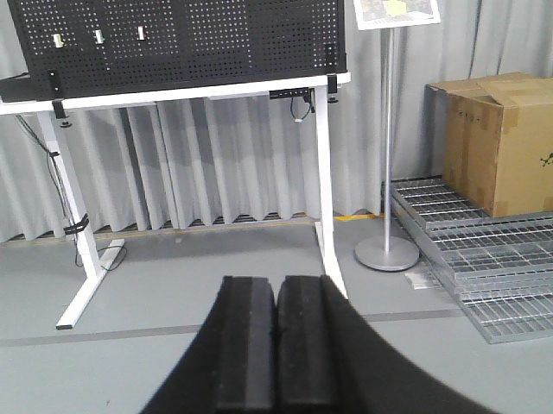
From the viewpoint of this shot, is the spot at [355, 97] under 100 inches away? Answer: Yep.
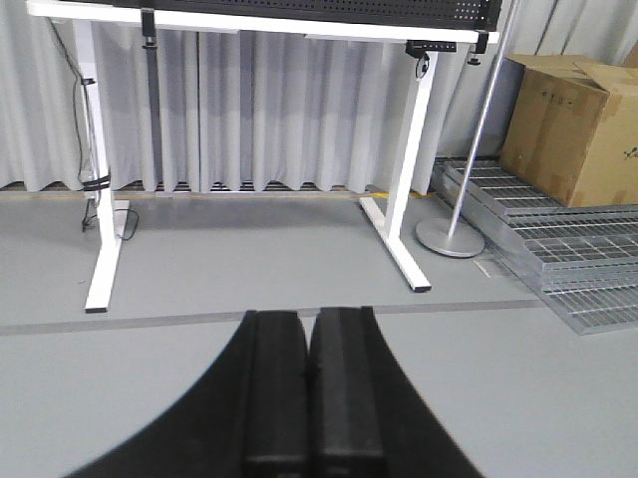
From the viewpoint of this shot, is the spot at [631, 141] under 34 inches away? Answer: Nope.
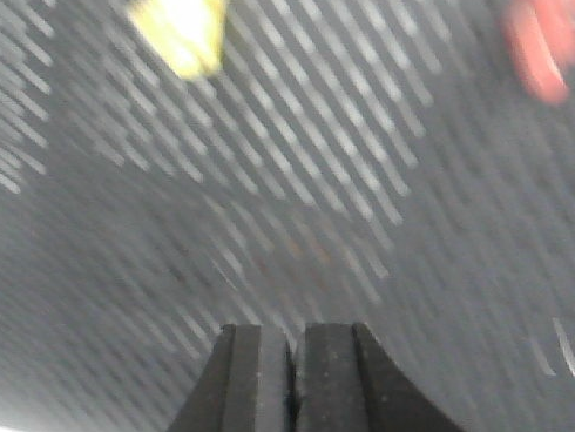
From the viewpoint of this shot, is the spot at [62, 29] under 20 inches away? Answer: Yep.
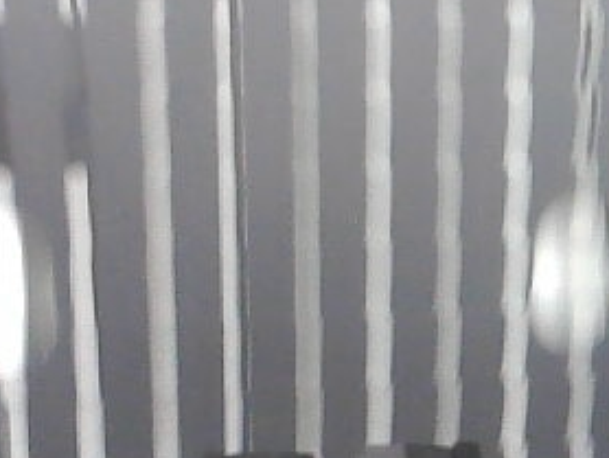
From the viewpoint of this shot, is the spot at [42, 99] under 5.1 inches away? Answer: Nope.
